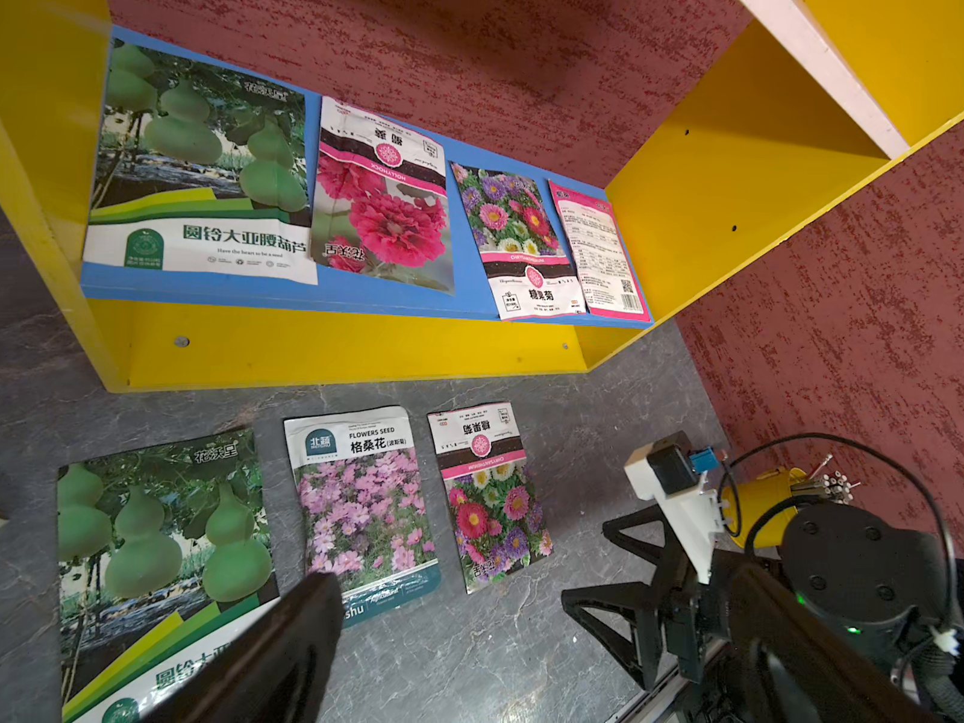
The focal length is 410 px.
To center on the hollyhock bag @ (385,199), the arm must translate left.
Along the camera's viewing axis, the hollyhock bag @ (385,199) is 13.6 inches out.
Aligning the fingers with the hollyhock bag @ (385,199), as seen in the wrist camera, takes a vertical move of 1.8 inches up.
